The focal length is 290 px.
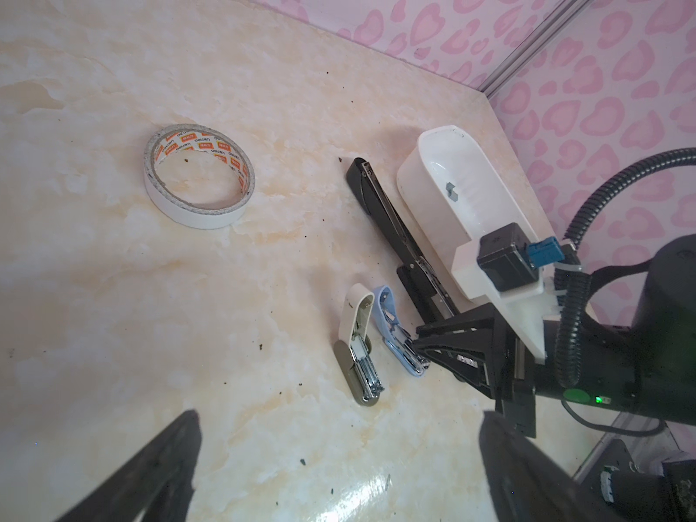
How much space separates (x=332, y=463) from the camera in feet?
0.814

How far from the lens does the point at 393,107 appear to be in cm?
51.2

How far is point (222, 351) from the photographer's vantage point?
0.768 ft

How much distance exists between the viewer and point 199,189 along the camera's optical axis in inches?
10.78

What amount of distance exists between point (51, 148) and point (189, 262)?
131 mm

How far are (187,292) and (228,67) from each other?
0.268 metres

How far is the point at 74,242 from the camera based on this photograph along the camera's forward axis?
20.8 cm

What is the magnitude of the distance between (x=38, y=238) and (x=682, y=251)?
39.9 cm

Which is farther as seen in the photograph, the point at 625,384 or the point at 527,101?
the point at 527,101

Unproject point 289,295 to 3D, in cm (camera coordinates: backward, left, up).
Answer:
(-28.3, 5.8, -3.1)

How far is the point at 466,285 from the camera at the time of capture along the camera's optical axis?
0.211m

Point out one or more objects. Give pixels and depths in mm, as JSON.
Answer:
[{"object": "long black stapler", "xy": [376, 199], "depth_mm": 360}]

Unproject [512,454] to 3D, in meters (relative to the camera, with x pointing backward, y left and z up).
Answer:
(-0.077, -0.042, -0.047)

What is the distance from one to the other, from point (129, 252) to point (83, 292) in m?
0.040

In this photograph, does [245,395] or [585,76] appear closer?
[245,395]

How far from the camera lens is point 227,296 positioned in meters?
0.252

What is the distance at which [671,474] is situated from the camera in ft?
1.204
